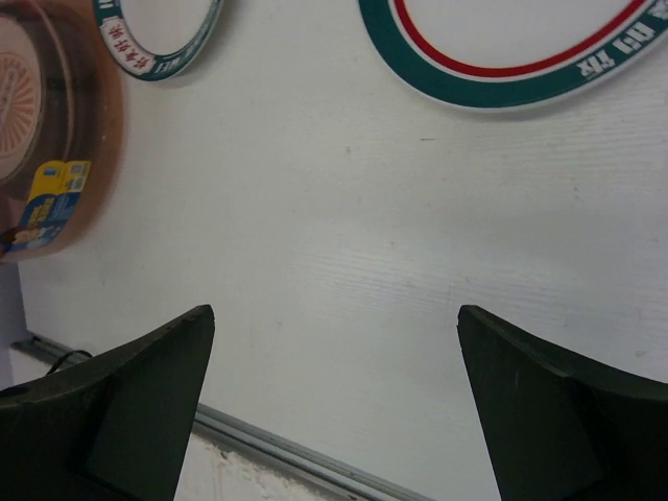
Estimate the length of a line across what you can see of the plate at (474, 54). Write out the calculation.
Real span ≈ 13.9 cm
Opposite edges: (381, 55), (641, 55)
Span in pixels = 641 − 381 = 260 px
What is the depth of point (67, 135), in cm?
39.8
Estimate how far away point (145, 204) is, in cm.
45.1
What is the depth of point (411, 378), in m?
0.306
